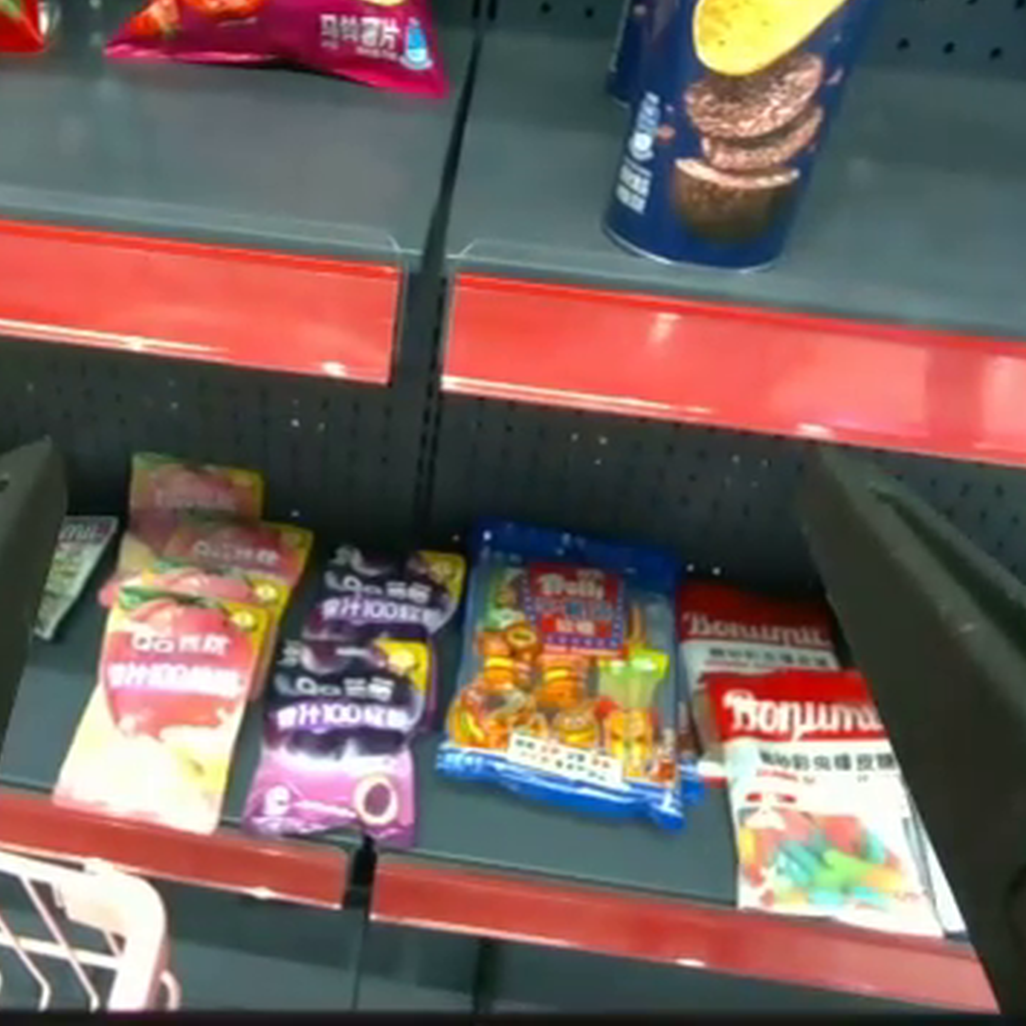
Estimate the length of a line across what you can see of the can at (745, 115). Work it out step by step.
True size ≈ 6.2 cm
Edge pixels: (635, 90), (824, 134)
Size in pixels = √((824 − 635)² + (134 − 90)²) = 194 px
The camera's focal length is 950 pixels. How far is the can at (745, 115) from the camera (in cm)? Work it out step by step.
Depth = focal length × true size ÷ size in pixels = 950 × 6.2 ÷ 194 = 30.4 cm
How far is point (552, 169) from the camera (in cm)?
39.0
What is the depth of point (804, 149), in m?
0.308
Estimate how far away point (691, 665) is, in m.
0.686
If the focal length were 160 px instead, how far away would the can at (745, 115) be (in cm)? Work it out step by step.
Depth = focal length × true size ÷ size in pixels = 160 × 6.2 ÷ 194 = 5.1 cm
